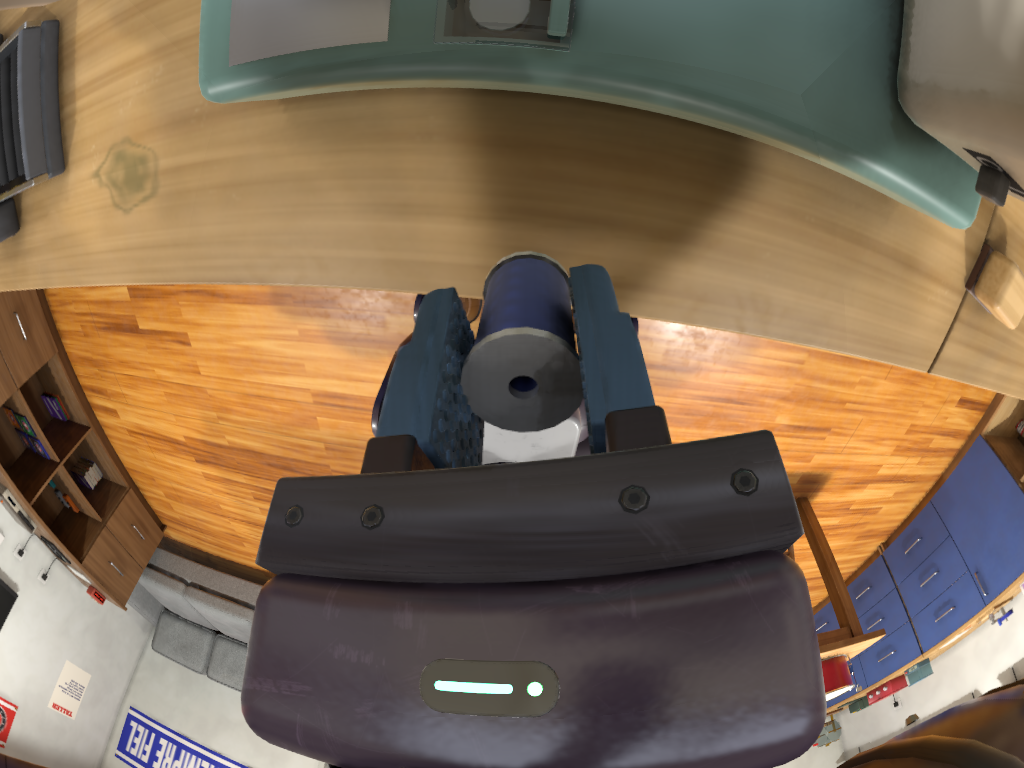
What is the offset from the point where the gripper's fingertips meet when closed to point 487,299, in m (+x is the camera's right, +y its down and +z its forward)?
(-0.011, -0.009, 0.004)

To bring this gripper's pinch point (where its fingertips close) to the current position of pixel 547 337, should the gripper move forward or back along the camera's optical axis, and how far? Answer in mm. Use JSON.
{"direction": "back", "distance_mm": 28}

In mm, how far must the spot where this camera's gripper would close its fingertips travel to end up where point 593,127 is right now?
129

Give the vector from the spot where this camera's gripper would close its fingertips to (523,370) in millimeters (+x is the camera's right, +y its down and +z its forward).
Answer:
(-1, 15, -22)

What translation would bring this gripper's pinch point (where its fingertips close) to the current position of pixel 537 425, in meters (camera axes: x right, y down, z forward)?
(0.004, 0.030, -0.010)

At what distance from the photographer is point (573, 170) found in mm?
199

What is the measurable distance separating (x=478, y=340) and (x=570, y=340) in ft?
0.081

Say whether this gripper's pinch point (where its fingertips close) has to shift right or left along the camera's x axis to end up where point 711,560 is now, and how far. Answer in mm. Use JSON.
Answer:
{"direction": "right", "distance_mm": 26}

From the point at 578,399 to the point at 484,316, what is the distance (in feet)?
0.120

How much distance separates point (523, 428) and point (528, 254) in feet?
0.202

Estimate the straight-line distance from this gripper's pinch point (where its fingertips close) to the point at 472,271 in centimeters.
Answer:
11.8

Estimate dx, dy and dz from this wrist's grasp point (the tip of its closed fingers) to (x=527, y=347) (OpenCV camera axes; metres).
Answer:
(0.000, 0.009, -0.026)

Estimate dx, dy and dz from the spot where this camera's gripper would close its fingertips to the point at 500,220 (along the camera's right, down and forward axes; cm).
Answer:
(-1.0, -6.9, 8.8)

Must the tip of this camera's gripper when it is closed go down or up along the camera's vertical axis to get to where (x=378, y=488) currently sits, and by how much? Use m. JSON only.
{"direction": "down", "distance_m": 0.037}

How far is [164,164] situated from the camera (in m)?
0.191

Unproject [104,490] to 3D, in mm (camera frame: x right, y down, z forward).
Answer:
(-2581, 675, 1771)

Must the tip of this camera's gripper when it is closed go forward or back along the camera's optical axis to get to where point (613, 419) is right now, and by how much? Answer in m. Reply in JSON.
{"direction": "back", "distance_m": 0.053}

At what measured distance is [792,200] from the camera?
0.193 metres

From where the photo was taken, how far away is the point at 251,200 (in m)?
0.211

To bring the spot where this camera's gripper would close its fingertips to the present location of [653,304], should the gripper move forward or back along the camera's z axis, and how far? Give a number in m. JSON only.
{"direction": "forward", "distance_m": 0.110}
